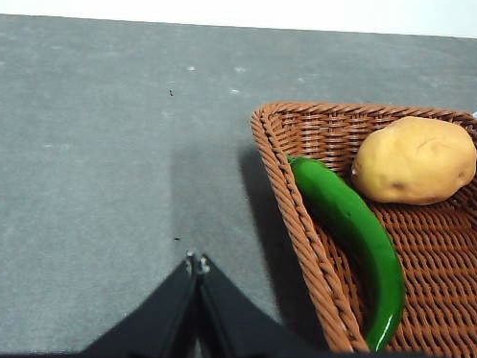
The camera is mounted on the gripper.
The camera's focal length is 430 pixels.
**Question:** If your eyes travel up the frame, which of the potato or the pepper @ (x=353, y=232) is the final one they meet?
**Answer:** the potato

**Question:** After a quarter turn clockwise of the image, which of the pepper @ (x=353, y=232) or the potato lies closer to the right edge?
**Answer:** the potato

